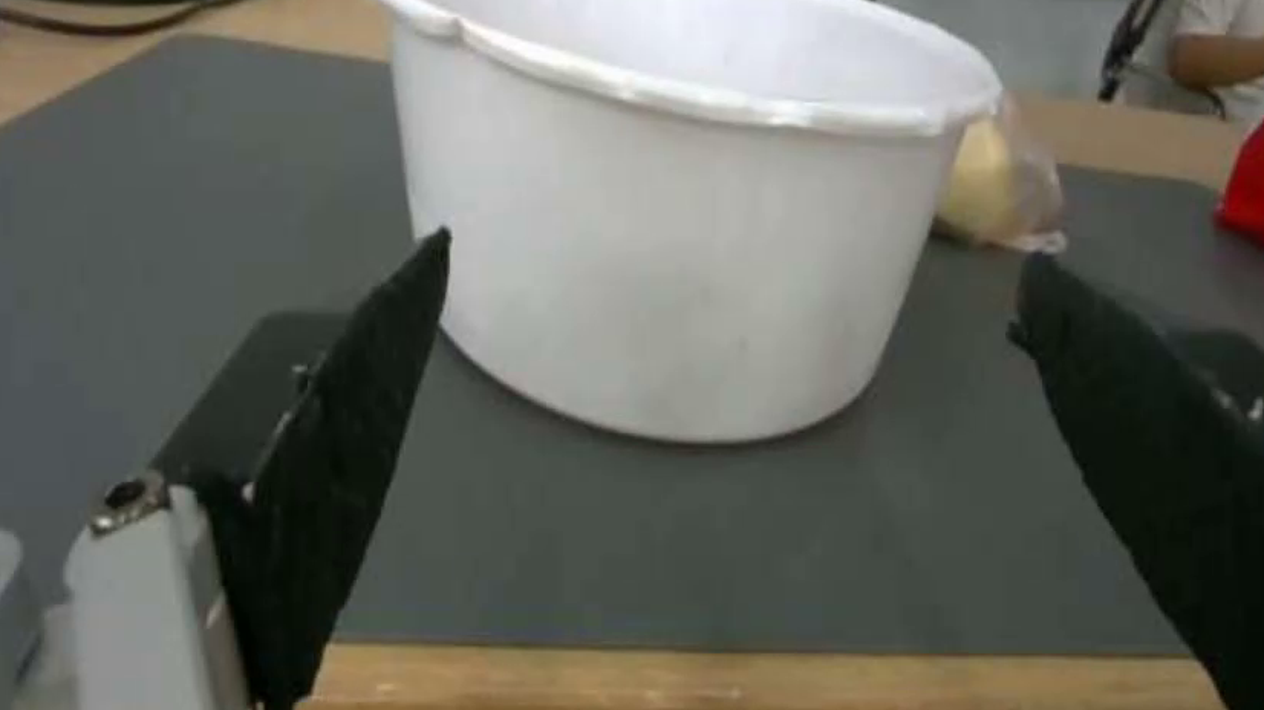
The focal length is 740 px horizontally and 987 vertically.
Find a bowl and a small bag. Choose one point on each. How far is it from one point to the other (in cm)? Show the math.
Bowl: pixel (675, 181), depth ≈ 18.9 cm
Small bag: pixel (996, 178), depth ≈ 38.8 cm
Offset in the image plane ≈ 17.0 cm
Depth offset = 38.8 - 18.9 = 19.9 cm
Distance = √(offset in the image plane² + depth offset²) = √(17.0² + 19.9²) = 26.2 cm
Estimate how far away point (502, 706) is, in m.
0.16
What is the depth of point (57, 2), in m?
0.50
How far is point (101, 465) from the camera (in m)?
0.19
